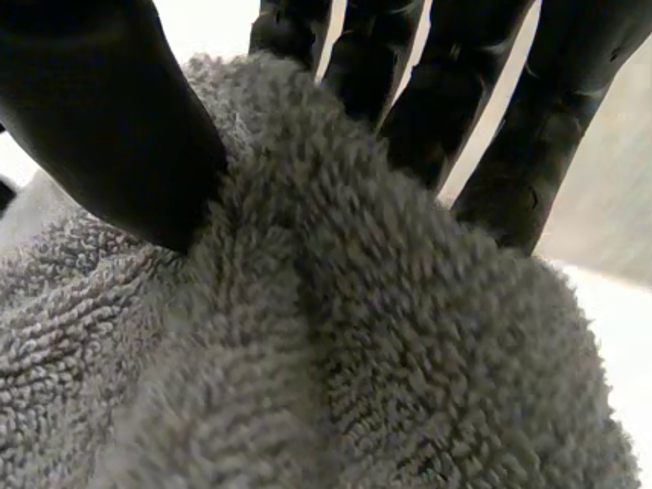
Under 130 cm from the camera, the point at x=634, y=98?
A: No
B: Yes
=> B
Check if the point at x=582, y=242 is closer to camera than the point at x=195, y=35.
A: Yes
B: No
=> A
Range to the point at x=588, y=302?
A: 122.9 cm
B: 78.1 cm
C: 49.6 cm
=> C
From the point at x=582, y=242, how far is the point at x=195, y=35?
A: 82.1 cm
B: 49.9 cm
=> B
